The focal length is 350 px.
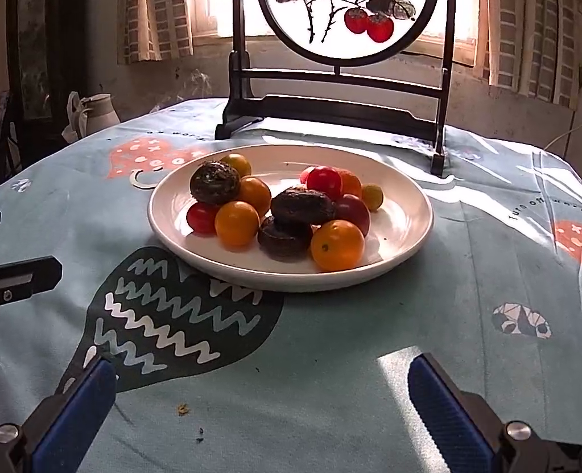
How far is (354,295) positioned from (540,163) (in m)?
0.508

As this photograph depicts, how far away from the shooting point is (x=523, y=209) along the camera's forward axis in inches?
13.88

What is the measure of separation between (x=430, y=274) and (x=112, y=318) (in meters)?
0.241

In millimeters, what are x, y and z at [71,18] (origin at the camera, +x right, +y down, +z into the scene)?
(-975, -1032, 1143)

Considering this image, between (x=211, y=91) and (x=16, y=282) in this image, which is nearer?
(x=16, y=282)

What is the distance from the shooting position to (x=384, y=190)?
364mm

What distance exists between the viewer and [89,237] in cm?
30.0

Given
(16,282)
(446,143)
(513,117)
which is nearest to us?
(16,282)

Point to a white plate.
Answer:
(405,234)

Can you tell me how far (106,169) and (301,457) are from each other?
430mm

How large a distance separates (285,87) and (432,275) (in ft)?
3.467

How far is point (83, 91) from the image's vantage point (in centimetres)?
136.9

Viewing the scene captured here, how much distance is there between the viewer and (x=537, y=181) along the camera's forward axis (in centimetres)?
42.6

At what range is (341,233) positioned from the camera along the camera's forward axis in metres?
0.238

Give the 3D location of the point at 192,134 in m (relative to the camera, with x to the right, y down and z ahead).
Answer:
(-0.166, -0.177, 0.564)

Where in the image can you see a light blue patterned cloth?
[496,399]

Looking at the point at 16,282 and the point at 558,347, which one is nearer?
the point at 16,282

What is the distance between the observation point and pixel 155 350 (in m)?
0.200

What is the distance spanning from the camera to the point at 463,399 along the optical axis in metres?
0.080

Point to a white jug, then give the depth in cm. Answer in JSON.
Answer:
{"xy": [98, 111], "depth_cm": 96.8}
